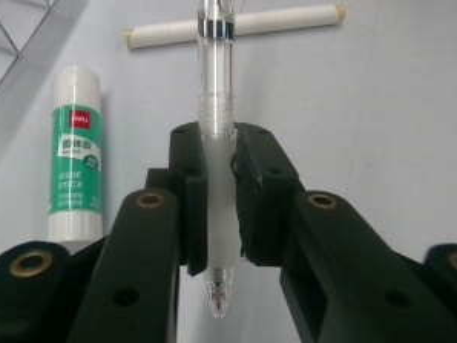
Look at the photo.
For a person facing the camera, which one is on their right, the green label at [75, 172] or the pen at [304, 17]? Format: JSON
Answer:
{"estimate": "the green label"}
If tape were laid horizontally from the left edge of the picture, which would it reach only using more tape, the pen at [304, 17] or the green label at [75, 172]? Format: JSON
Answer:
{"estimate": "the pen"}
